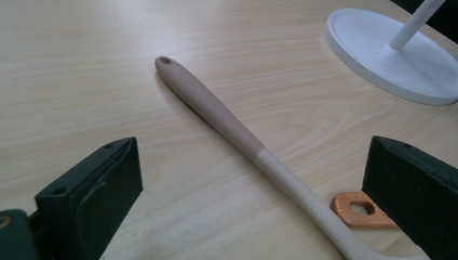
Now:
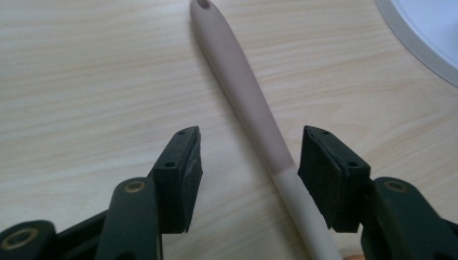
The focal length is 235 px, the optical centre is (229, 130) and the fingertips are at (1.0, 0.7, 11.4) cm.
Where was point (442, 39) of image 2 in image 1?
[380, 65]
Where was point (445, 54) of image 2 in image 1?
[383, 75]
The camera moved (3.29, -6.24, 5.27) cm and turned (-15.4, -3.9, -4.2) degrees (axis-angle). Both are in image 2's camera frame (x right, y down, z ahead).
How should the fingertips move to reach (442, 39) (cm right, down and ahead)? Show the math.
Match in image 1: (380, 65)
Lens distortion: small
Corrected for the turn = (380, 65) rotated by (15.4, 3.9, 4.2) degrees = (432, -2)
Disparity in y = -2 - 39 = -41 px
Pixels from centre = -2 - 130 = -132 px
Depth = (focal length × move down - pixels from centre × move ahead) / disparity = (235 × (-6.24) - (-132) × 5.27) / (-41) = (-1466.4 - (-695.64)) / (-41) = -770.76 / (-41) = 18.8 cm
Right of the camera ≈ 17.2 cm
Down from the camera ≈ -7.3 cm
From the fingertips = (right, down, depth) - fingertips = (17.2, -7.3, 18.8) - (1.0, 0.7, 11.4) = (16.2, -8.0, 7.4) cm
Is that point where the fingertips would close? no
